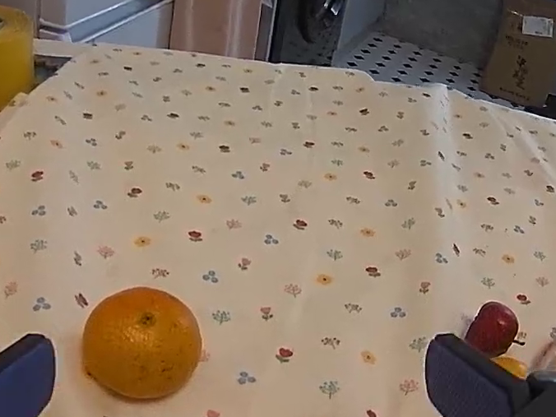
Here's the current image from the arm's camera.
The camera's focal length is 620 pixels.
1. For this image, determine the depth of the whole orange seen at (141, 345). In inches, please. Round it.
8in
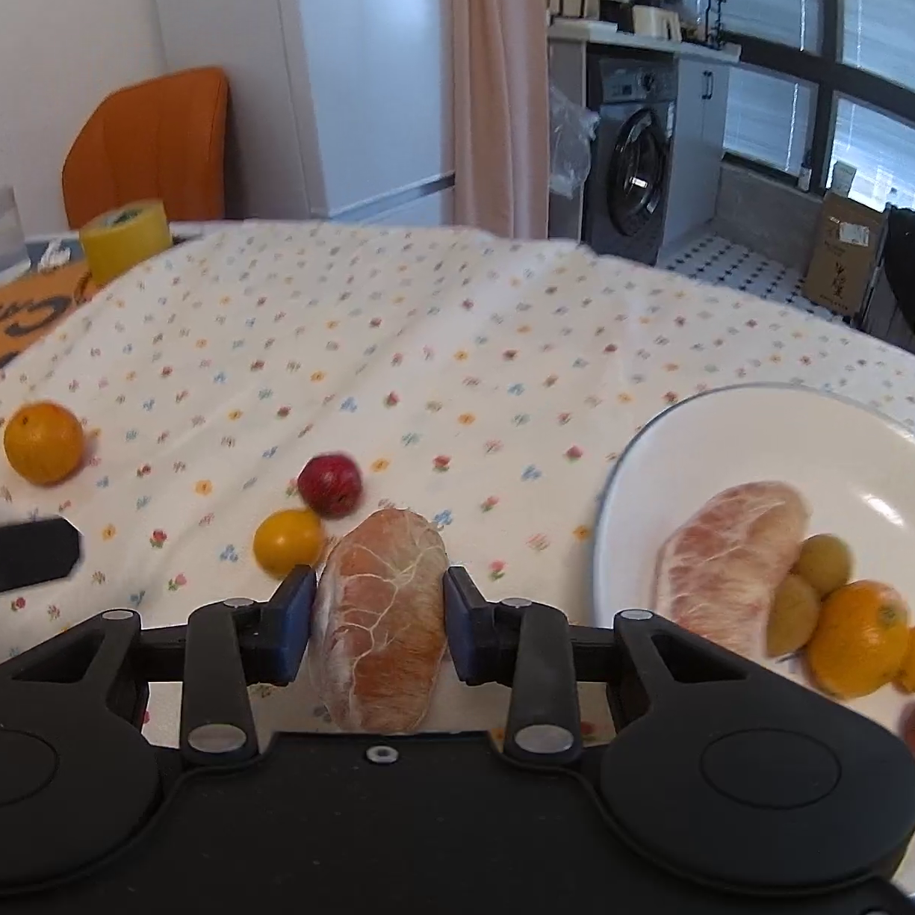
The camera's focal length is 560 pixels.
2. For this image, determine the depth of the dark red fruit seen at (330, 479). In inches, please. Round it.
8in
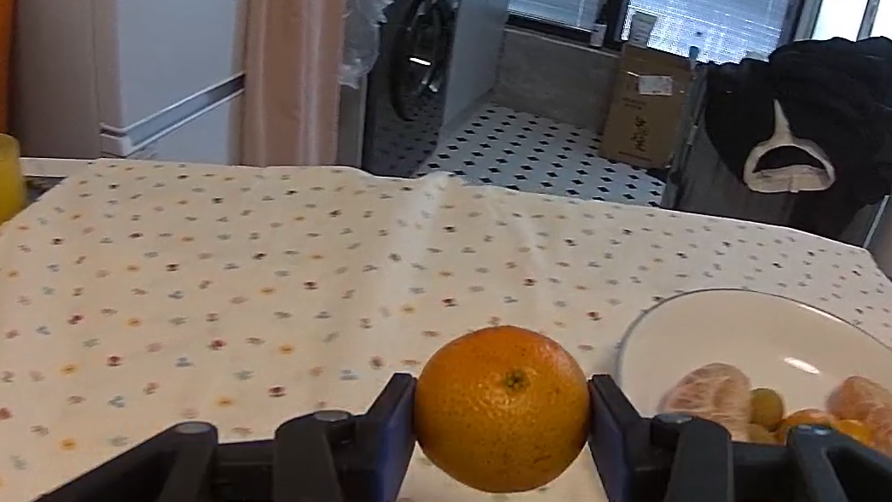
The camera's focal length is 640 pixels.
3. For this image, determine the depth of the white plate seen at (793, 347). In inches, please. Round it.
14in
